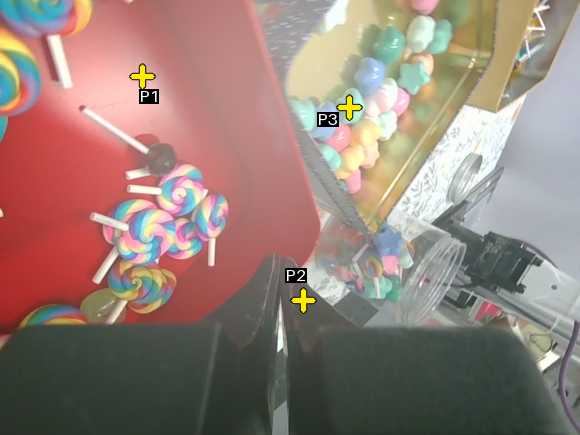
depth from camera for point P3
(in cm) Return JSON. {"result_cm": 22.9}
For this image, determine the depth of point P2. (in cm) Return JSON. {"result_cm": 9.5}
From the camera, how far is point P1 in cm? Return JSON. {"result_cm": 14.2}
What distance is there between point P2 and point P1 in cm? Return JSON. {"result_cm": 11.2}
